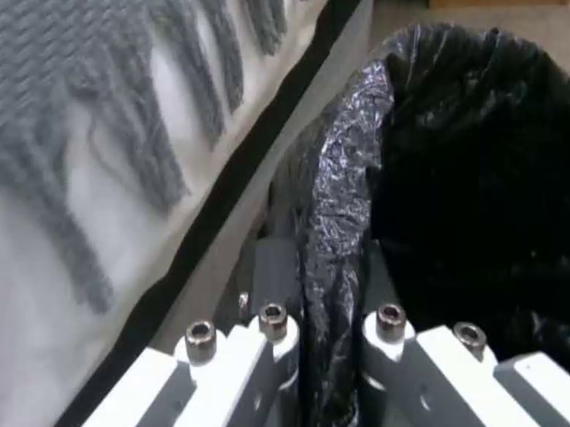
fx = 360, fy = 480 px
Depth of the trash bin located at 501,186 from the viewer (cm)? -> 19.1 cm.
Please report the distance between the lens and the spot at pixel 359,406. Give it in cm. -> 9.3 cm.
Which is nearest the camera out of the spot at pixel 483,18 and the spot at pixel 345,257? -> The spot at pixel 345,257.
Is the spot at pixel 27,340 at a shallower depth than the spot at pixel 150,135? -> Yes.
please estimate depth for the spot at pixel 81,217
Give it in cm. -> 21.7 cm.
